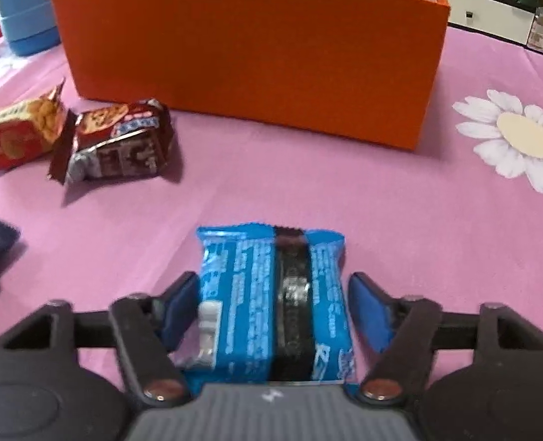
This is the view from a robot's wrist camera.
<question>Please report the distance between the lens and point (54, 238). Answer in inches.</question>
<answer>That's 7.3 in.</answer>
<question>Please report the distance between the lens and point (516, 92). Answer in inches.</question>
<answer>That's 11.6 in.</answer>
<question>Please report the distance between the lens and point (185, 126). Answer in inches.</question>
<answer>That's 9.8 in.</answer>
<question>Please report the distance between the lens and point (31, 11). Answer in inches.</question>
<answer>That's 13.5 in.</answer>
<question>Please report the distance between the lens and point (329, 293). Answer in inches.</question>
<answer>That's 4.9 in.</answer>
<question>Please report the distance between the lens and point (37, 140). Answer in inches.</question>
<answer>That's 8.4 in.</answer>
